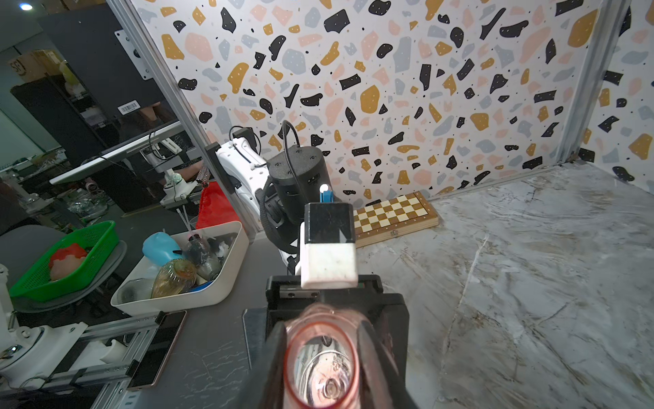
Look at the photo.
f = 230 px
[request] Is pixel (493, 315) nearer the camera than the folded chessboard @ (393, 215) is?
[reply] yes
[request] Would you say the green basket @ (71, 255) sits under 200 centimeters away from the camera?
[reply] yes
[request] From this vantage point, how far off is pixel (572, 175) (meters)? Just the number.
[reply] 0.611
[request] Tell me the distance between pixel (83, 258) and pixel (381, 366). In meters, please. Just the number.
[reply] 1.381
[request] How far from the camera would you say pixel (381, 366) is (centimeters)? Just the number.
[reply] 6.4
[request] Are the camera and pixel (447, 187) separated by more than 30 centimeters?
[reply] yes
